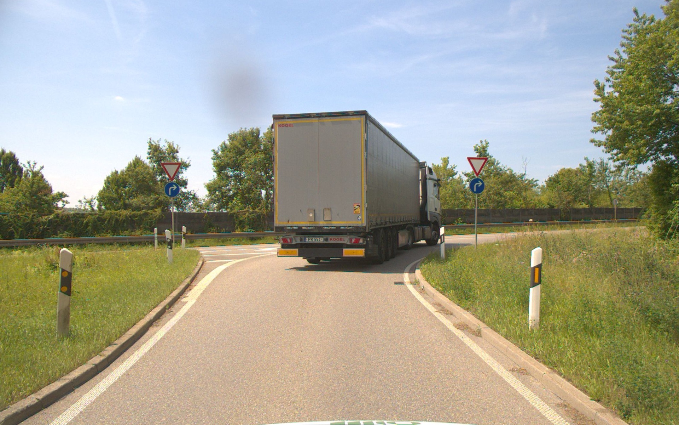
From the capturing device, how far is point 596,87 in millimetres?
22975

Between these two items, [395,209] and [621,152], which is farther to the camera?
[621,152]

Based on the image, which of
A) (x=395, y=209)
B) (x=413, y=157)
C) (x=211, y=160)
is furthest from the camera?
(x=211, y=160)

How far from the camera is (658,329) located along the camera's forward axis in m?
6.10

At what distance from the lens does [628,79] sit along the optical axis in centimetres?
2125

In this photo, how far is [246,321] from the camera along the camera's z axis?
316 inches

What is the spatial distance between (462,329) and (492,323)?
1.34 ft

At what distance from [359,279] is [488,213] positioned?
39954 mm

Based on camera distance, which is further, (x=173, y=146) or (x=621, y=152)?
(x=173, y=146)

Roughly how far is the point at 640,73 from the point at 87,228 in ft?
94.1

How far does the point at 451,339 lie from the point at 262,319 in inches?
110

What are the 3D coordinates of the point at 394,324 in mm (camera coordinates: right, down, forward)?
(674, 1514, 7874)

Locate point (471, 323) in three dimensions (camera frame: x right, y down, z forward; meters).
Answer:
(1.73, 1.48, 7.77)

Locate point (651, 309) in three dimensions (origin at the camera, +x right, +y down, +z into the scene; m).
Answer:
(3.70, 1.15, 6.90)

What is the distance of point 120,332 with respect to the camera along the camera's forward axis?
650cm

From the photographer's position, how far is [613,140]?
22550mm

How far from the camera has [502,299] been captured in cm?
872

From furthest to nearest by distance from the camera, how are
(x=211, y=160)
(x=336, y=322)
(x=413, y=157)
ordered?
(x=211, y=160)
(x=413, y=157)
(x=336, y=322)

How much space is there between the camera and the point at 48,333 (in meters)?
6.41

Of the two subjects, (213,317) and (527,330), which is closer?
(527,330)

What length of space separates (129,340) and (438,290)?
5749mm

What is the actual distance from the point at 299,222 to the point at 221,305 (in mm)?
5453

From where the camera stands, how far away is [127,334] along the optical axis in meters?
6.69
